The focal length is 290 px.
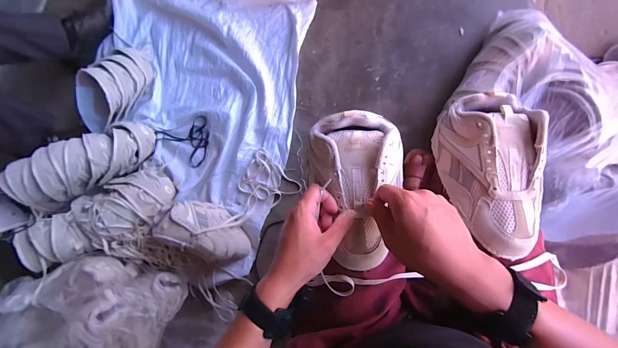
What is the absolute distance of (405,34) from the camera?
84.8 centimetres

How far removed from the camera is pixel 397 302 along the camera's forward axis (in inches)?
16.16

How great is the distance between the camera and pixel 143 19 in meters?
0.912

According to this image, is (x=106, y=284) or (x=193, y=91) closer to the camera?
(x=106, y=284)

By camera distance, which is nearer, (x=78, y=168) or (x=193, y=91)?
(x=78, y=168)

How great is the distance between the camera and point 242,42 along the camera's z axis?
859mm

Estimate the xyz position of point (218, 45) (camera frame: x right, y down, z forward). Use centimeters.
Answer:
(-27.6, -39.3, 87.8)

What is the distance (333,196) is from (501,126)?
230 mm

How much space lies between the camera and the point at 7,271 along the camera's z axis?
2.766ft

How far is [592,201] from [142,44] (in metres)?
1.243

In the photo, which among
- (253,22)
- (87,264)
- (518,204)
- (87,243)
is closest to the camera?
(518,204)

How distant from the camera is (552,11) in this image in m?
0.822

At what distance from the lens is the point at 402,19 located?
0.848 metres

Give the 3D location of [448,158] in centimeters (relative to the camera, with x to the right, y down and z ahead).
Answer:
(19.2, -2.2, 39.4)

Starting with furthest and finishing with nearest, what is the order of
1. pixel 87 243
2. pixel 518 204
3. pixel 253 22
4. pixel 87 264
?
pixel 253 22, pixel 87 243, pixel 87 264, pixel 518 204

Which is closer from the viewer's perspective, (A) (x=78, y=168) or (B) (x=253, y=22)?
(A) (x=78, y=168)

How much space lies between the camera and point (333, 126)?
385 mm

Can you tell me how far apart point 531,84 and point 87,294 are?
3.785ft

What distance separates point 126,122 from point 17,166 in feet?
0.905

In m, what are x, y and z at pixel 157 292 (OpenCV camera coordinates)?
(-0.408, 0.319, 0.771)

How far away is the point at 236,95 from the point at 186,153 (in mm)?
239

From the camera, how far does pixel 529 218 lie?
35.5 cm

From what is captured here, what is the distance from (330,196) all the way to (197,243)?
20.44 inches
